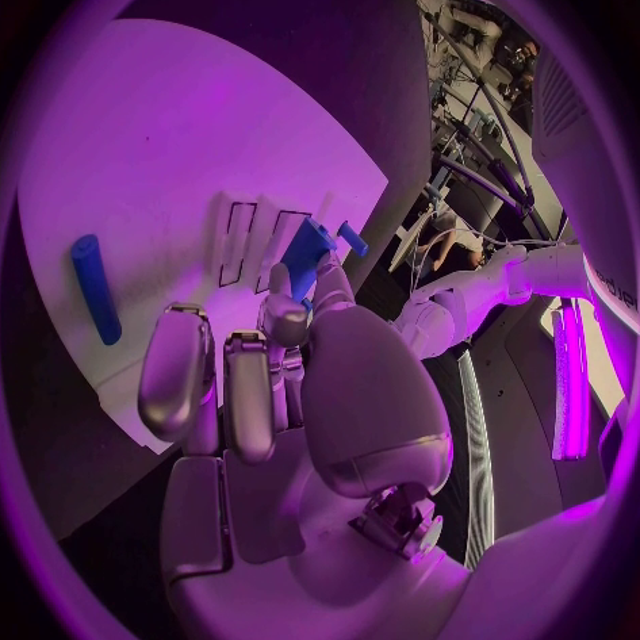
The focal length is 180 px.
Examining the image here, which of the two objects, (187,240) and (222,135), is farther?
(187,240)

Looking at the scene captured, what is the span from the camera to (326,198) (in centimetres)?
17.0

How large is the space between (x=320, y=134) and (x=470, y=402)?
9.653 feet

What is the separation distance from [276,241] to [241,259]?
0.094 ft

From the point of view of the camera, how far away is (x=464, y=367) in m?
2.400

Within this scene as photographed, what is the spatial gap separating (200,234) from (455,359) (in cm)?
347.2

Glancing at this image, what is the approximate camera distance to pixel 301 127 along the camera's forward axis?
9.5 centimetres

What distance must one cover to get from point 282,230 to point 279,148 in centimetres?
4.7

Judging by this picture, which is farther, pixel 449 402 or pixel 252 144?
pixel 449 402

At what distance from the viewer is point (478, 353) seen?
2.294 metres

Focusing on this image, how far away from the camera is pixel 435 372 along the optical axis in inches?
73.50

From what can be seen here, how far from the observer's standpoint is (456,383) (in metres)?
2.133

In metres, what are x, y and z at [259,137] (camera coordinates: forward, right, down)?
(0.081, -0.034, -0.084)

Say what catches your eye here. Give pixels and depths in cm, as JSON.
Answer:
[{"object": "board", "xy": [173, 171], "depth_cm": 5.7}]

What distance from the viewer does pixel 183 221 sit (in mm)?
77

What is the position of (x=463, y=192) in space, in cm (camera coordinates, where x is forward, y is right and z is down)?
(99.6, 108.4, -76.4)

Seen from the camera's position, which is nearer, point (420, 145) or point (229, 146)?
point (229, 146)

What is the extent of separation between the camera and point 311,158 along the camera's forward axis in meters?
0.121
